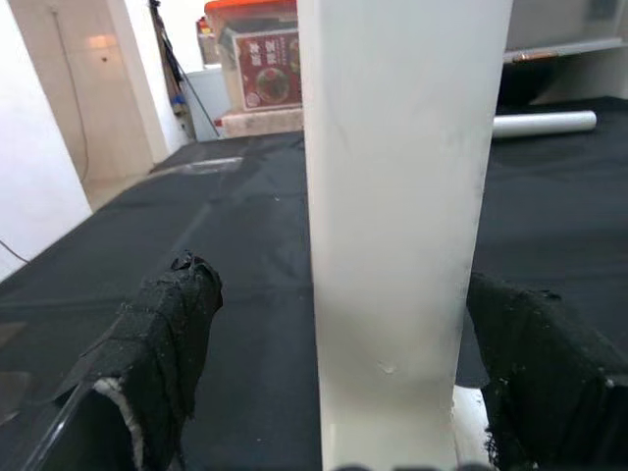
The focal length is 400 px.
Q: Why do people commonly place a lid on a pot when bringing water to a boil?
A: A lid traps heat and steam, so the water boils sooner.
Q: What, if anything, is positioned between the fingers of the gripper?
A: A tall, pale, smooth-sided upright object is between the gripper's fingers.
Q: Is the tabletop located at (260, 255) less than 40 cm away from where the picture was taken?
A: Yep.
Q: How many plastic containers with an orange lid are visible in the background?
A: Just one
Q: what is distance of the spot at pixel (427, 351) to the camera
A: 9.6 cm.
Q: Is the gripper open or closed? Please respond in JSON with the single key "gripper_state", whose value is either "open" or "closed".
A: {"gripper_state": "open"}
